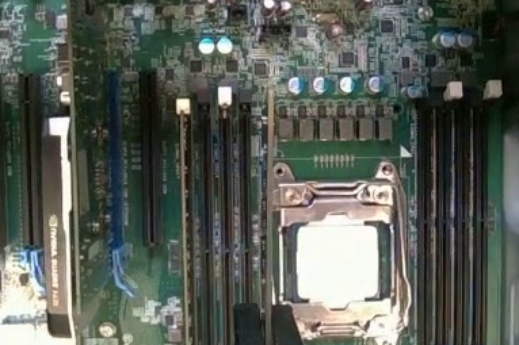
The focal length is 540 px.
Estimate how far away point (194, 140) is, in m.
0.275
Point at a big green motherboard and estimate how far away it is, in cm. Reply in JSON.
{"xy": [213, 211], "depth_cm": 27.8}
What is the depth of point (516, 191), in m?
0.278
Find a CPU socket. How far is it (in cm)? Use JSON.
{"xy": [342, 252], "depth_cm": 27.6}
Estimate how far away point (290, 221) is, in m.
0.276
